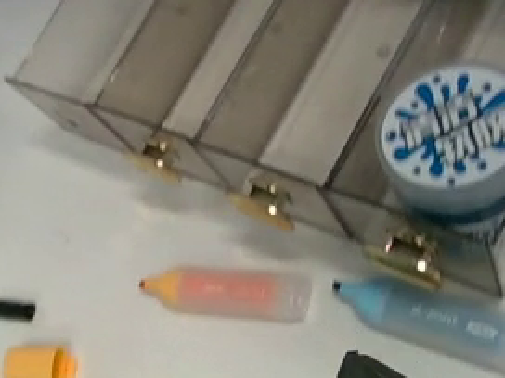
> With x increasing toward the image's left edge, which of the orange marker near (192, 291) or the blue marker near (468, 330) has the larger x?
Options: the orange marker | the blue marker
the orange marker
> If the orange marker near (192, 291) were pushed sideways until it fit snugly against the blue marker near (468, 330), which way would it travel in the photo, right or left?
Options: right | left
right
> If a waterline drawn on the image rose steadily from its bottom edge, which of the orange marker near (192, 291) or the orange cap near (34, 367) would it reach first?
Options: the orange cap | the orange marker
the orange cap
